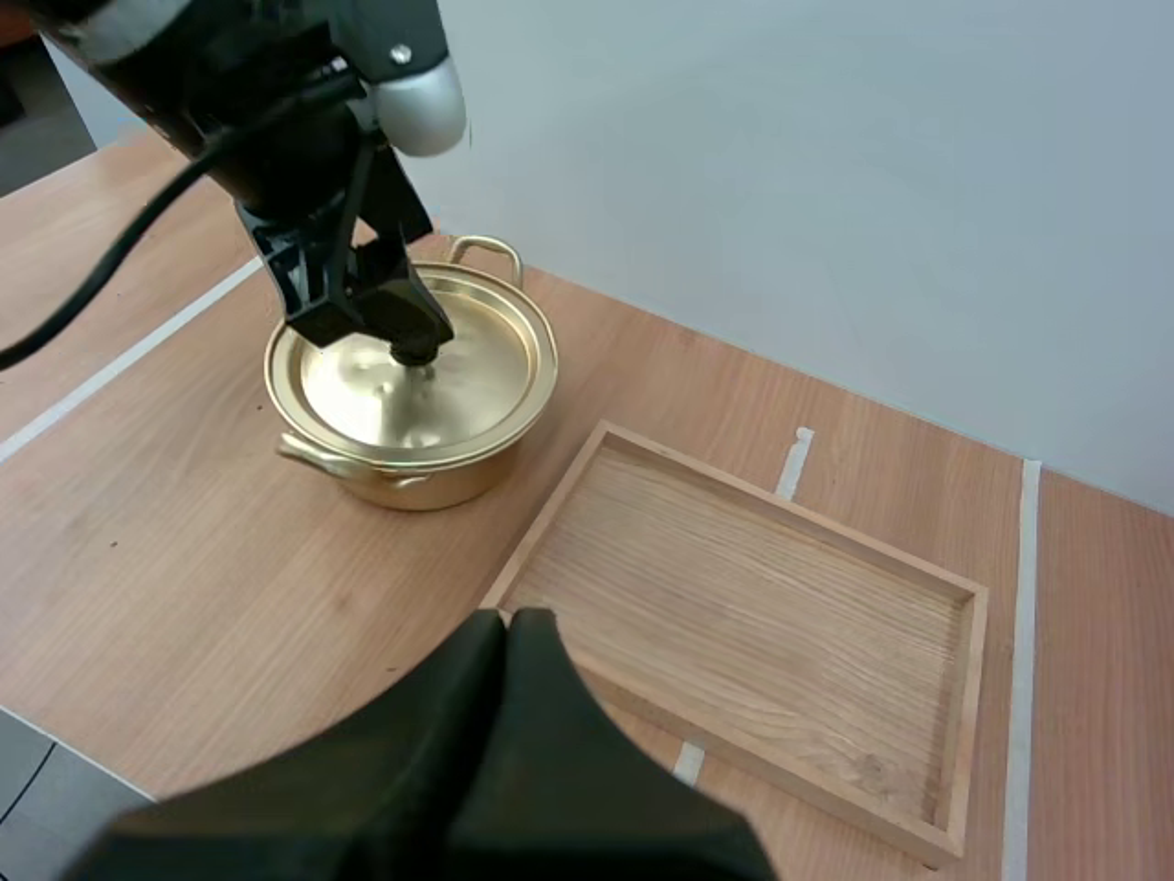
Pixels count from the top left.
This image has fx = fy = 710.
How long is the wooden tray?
about 0.258 metres

